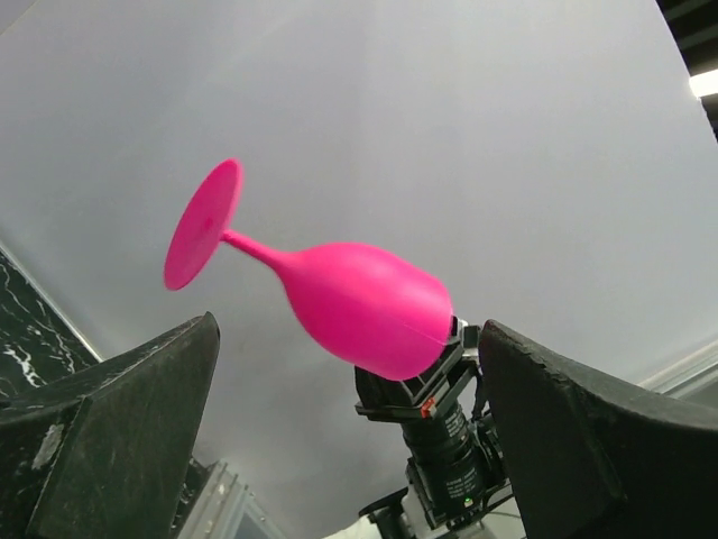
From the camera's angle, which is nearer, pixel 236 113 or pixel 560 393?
pixel 560 393

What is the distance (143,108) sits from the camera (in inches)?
25.67

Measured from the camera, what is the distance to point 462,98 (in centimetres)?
60.4

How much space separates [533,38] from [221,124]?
17.63 inches

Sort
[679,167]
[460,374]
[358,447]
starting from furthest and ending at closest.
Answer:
[358,447] → [679,167] → [460,374]

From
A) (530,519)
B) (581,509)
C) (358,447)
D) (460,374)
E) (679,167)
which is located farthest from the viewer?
(358,447)

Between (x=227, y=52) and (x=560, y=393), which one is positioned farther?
(x=227, y=52)

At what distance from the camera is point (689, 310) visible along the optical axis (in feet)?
2.154

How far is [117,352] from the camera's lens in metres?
0.740

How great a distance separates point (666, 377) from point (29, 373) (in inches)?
36.23

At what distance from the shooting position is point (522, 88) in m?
0.595

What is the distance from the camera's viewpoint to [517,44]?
1.913 feet

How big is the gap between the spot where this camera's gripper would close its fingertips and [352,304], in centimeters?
11.0

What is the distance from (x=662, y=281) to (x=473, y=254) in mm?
284

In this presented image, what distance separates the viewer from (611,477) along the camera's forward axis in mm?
72

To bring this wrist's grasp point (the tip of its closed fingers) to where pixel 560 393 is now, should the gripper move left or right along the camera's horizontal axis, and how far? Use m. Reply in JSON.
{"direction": "right", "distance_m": 0.045}

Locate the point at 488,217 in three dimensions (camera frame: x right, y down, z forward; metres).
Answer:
(0.201, -0.081, 0.641)

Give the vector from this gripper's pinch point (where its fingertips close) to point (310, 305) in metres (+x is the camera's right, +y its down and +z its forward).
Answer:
(-0.022, 0.001, 0.109)

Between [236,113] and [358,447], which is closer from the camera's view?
[236,113]

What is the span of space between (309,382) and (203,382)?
0.621 m

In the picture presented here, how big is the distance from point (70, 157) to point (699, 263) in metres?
0.967

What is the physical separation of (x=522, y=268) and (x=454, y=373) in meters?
0.336

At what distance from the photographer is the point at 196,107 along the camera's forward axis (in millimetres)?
641

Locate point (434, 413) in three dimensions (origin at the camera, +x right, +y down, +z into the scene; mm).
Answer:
(65, 110, 342)

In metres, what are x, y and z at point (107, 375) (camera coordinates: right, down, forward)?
(-0.052, 0.022, 0.092)

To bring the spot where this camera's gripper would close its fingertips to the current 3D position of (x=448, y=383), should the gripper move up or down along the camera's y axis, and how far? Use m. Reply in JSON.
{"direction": "down", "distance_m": 0.075}

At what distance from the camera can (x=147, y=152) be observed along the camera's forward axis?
66.5 cm
